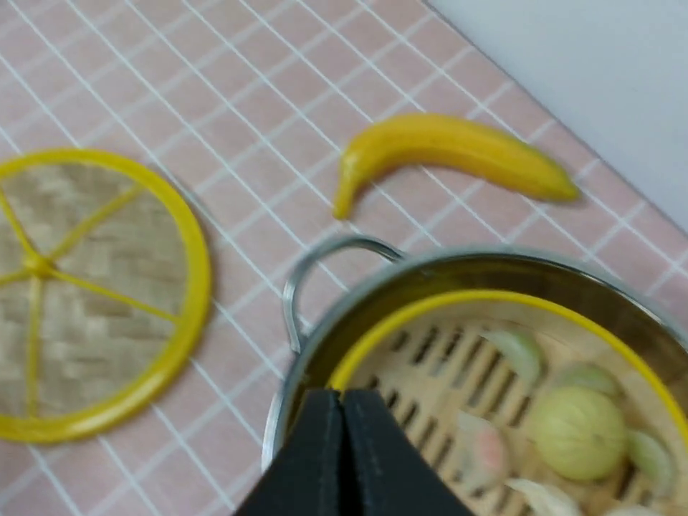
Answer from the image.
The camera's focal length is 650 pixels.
Depth-wise, pixel <441, 260> or pixel <514, 180>: which comes first?
[A] pixel <514, 180>
[B] pixel <441, 260>
[B]
Between pixel <332, 475> and pixel <367, 150>, which is nearer the lens?
[A] pixel <367, 150>
[B] pixel <332, 475>
[B]
What's the range from the camera to pixel <216, 368>?
[A] 0.23m
[B] 0.42m
[B]
Roughly how far is pixel <241, 288> from pixel <355, 216> in the actual scene?
[A] 0.14m
[B] 0.10m
[B]
What's the camera's distance to pixel <241, 288>?
[A] 1.24m
[B] 2.10m
[C] 0.74m
[D] 0.44m
[D]
Straight-line distance, pixel <367, 150> to pixel <441, 260>?
[A] 0.14m
[B] 0.23m
[A]
